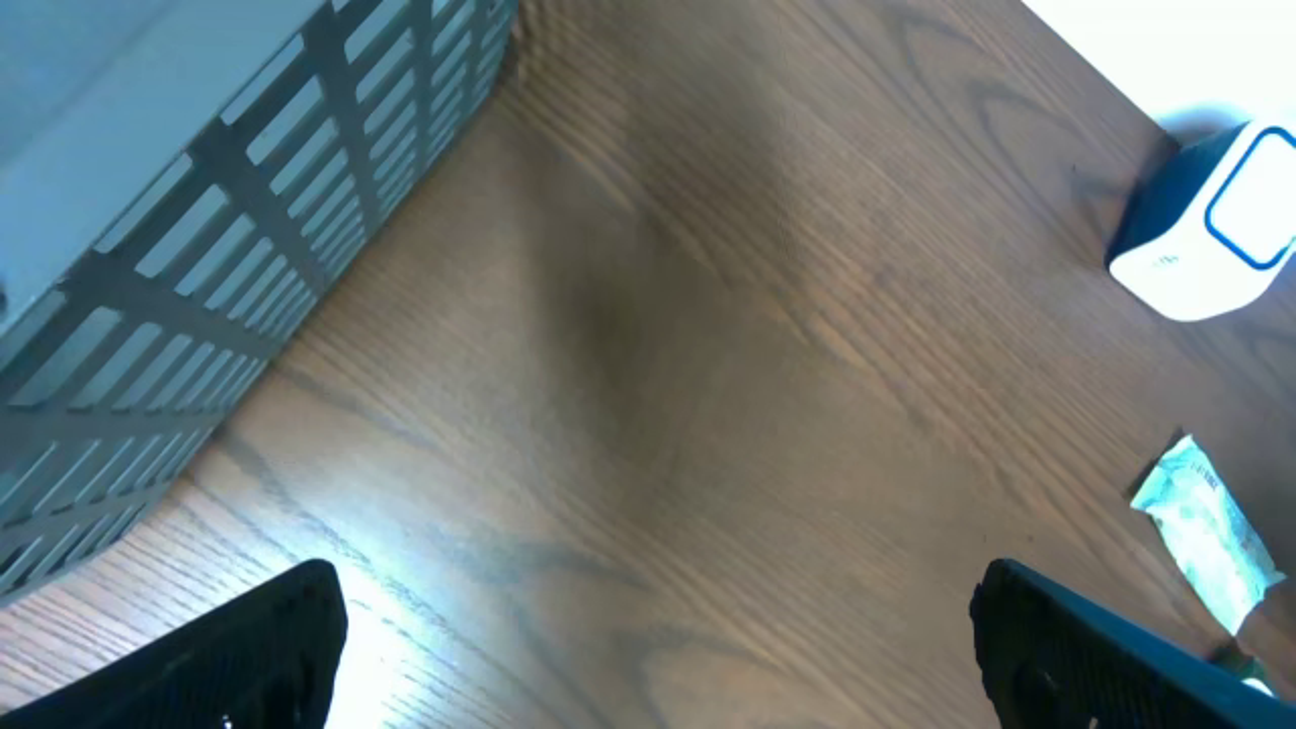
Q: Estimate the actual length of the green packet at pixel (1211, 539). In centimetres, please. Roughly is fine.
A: 13 centimeters.
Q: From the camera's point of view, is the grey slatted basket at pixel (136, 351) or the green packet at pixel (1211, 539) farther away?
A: The green packet.
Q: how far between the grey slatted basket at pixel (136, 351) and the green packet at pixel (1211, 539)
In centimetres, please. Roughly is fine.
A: 66 centimeters.
